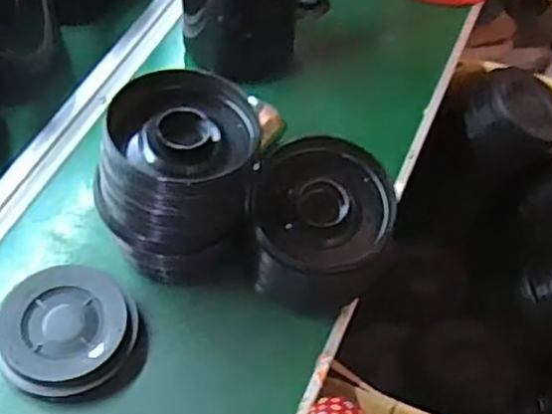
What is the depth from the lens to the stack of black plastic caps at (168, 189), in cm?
58.8
